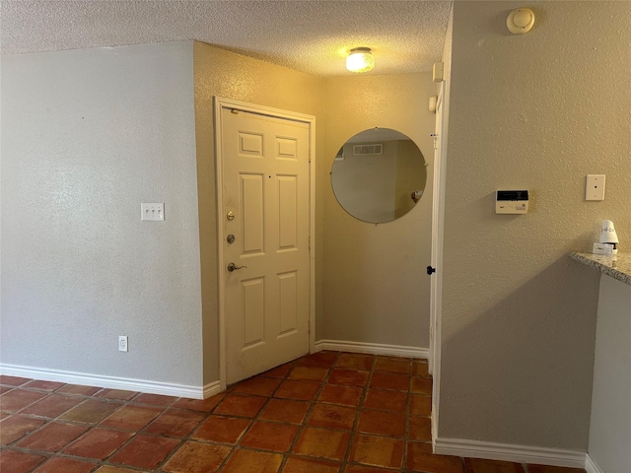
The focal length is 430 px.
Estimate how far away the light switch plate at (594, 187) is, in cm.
186.3
